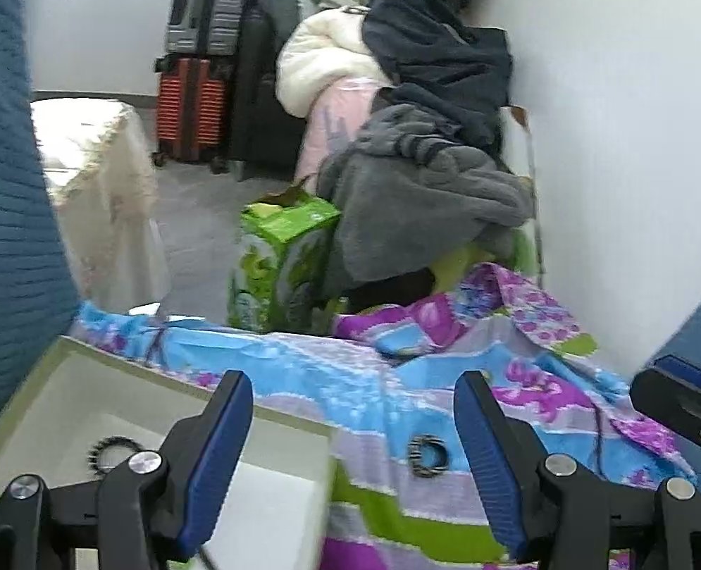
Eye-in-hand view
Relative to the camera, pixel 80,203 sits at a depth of 47.9 cm.
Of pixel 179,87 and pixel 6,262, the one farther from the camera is pixel 179,87.
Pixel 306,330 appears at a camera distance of 107.8 cm.
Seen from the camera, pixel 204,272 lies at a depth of 118.2 cm.
